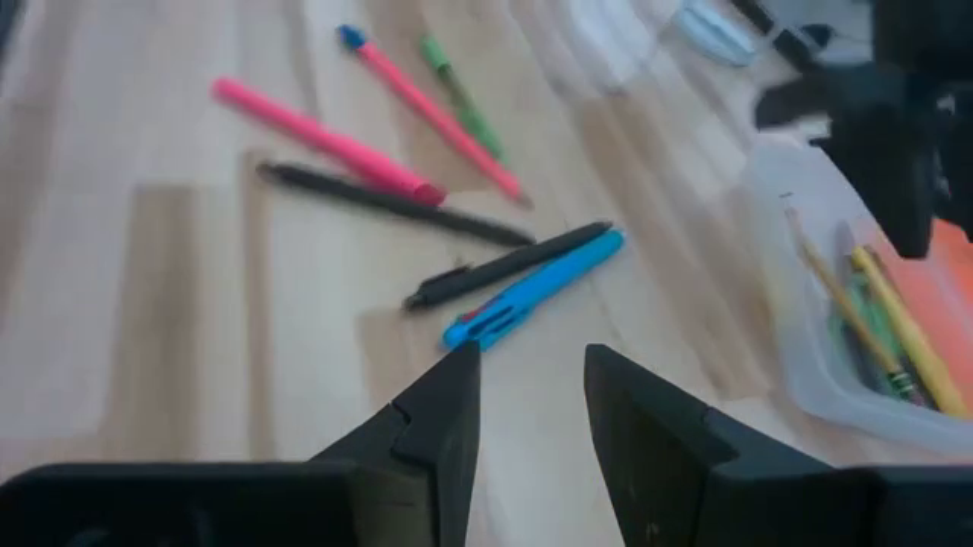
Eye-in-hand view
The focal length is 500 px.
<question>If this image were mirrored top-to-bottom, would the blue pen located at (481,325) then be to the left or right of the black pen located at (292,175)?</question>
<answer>right</answer>
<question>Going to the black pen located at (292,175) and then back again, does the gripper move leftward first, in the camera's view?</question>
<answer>yes</answer>
